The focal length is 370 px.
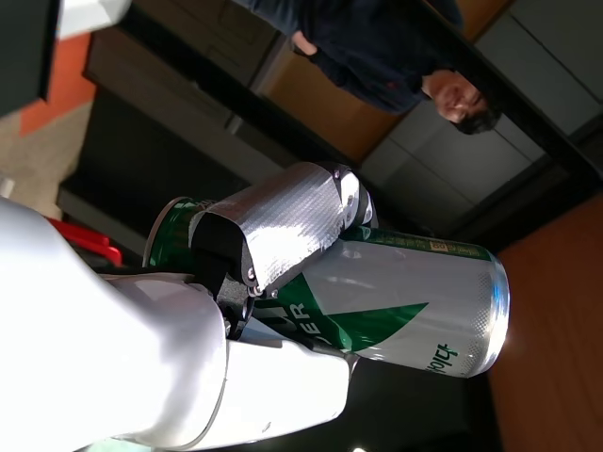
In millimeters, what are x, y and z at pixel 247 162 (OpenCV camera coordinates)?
(-309, -356, 1993)

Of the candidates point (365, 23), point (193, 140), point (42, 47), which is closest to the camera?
point (42, 47)

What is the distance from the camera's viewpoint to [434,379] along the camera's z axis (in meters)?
2.646

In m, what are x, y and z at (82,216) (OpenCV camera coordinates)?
(-1.563, -0.087, 2.581)

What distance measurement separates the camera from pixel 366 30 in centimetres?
128.4

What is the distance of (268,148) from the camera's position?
196.4 cm

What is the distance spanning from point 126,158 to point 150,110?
60.6 centimetres

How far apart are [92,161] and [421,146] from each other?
87.04 inches

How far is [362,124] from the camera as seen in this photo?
95.99 inches

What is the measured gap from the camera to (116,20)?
0.545m

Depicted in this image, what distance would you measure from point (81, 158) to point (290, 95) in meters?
1.484

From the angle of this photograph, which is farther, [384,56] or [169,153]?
[169,153]

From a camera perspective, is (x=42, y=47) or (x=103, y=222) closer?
(x=42, y=47)

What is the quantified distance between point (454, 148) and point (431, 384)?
1685mm

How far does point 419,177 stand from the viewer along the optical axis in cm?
257.4

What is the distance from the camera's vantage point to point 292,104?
2440 millimetres

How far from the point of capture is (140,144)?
2294mm

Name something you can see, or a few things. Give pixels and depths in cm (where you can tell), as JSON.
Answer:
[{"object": "person", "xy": [377, 56], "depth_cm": 132.7}, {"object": "green can", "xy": [396, 301]}]
